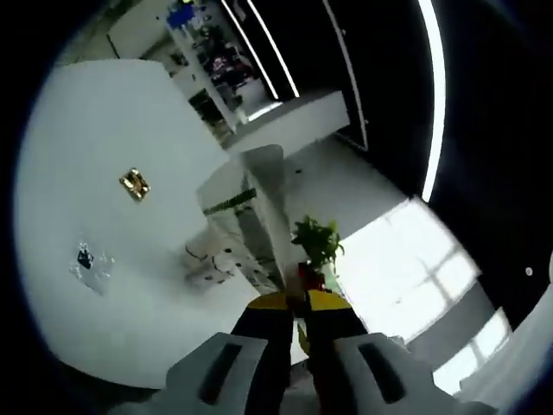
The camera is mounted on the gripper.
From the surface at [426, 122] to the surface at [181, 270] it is 2.82 m.
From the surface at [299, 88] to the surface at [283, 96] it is 1.32 m.
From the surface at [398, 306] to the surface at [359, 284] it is 0.61 m.
